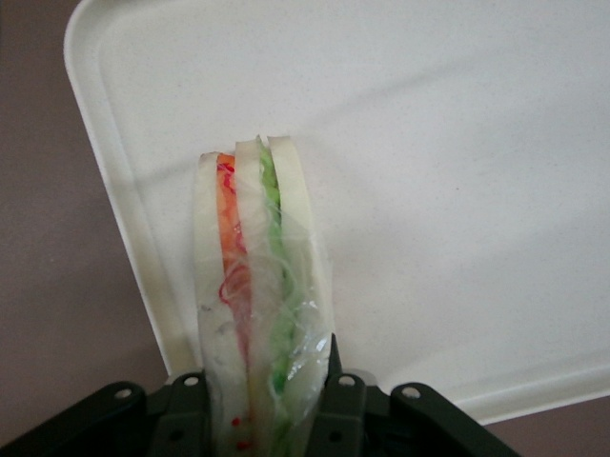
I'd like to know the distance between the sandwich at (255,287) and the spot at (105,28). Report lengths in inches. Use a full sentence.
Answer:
A string stretched from the sandwich at (255,287) to the spot at (105,28) would measure 6.3 in.
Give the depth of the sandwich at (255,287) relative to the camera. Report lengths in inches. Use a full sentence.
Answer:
The z-distance from the camera to the sandwich at (255,287) is 4.7 in.
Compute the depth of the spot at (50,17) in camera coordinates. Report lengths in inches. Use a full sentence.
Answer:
The photo places the spot at (50,17) at a depth of 7.3 in.
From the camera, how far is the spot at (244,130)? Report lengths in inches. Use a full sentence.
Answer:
The distance between the lens and the spot at (244,130) is 7.5 in.
